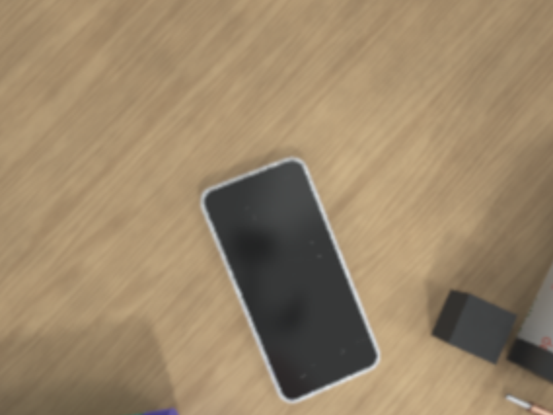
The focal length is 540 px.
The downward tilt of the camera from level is 85 deg.
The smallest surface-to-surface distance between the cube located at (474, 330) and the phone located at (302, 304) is 3.6 cm.
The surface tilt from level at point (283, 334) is 0 deg.
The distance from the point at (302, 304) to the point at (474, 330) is 10.3 cm.
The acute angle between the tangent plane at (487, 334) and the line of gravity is 90 deg.
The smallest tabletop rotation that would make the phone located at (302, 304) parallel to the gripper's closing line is 69 deg.
